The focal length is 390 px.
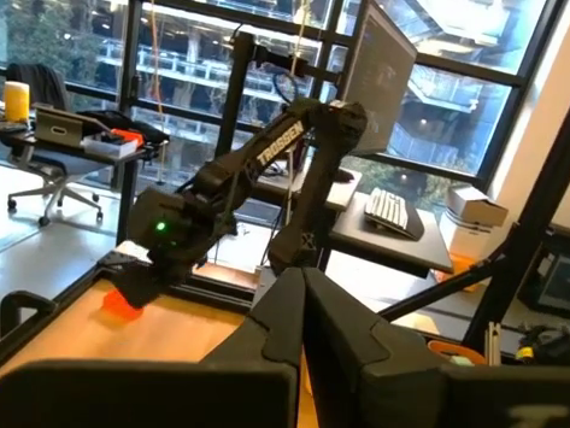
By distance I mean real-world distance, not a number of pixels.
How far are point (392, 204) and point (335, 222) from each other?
37.9 centimetres

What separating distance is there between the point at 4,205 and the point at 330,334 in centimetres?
358.5

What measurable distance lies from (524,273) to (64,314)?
2.576 ft

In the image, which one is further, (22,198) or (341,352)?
(22,198)

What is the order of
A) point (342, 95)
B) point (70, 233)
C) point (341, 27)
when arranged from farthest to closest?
point (341, 27), point (70, 233), point (342, 95)

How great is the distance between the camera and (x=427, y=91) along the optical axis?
3.436 metres

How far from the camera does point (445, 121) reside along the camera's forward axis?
3.486m

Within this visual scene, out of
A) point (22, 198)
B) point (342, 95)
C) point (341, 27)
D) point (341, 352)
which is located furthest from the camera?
point (341, 27)

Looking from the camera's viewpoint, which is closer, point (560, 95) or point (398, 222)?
point (398, 222)

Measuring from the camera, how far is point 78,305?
0.662 meters

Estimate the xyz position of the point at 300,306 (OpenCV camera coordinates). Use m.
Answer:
(0.003, 0.019, 0.079)

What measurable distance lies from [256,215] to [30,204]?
184.7cm

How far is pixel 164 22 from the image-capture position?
3.335 meters

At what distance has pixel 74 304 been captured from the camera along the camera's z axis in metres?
0.658

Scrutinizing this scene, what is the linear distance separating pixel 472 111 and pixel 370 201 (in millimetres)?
2571

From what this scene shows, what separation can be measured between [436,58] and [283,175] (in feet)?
9.038

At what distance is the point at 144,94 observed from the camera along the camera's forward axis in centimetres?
347.6

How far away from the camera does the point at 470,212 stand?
3.292m

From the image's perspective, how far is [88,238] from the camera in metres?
2.726

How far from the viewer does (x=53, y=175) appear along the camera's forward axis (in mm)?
2901

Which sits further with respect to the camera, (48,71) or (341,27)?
(341,27)

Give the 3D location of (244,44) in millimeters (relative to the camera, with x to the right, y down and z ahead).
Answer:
(-125, -512, 1170)

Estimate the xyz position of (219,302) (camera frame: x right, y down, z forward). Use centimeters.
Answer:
(-13.0, 17.4, 76.2)
